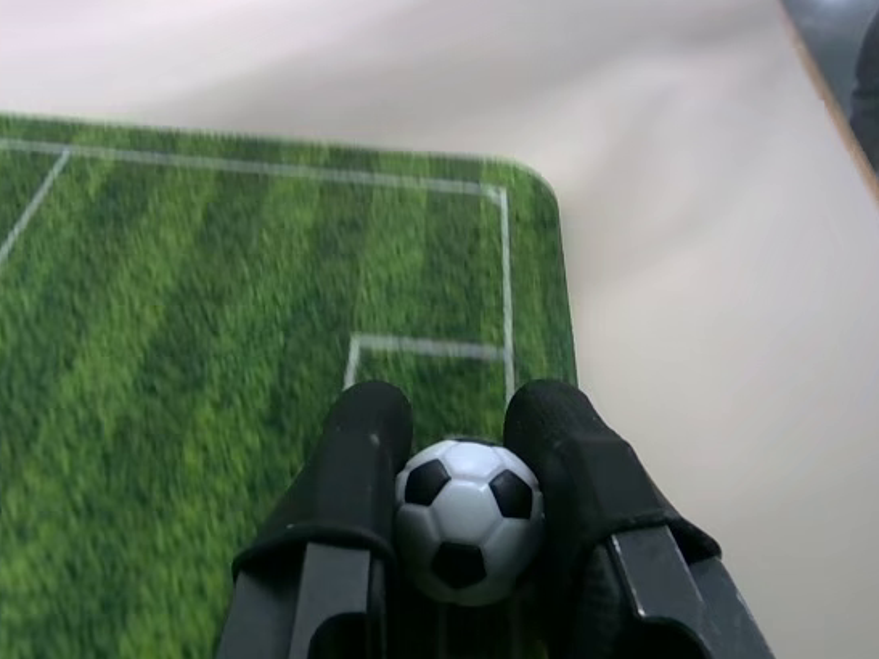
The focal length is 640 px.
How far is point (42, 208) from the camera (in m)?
0.138
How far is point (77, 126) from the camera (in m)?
0.160
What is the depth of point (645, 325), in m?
0.134
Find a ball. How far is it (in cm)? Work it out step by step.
Location: (465, 519)
Edge pixels: (465, 606), (472, 441)
Apparent size = √((472 - 465)² + (606 - 441)²) = 165 px
Physical size ≈ 2.1 cm
Depth = focal length · physical size / apparent size = 640 · 2.1 / 165 = 8.1 cm
